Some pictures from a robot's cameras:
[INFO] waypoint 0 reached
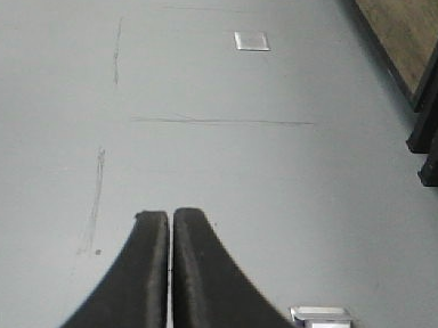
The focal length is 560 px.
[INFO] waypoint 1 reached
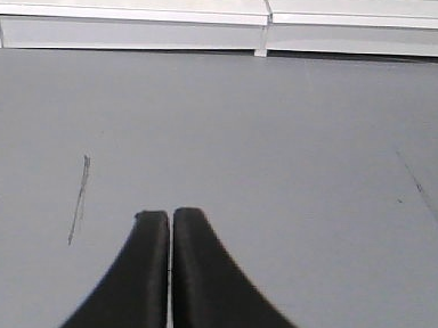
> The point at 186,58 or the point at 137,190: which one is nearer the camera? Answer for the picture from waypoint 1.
The point at 137,190, by the look of it.
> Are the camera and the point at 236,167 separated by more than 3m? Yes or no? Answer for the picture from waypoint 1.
No
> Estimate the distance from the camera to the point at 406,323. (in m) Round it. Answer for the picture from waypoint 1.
The depth is 1.2m.
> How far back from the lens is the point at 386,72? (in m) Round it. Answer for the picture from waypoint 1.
Approximately 1.9m.
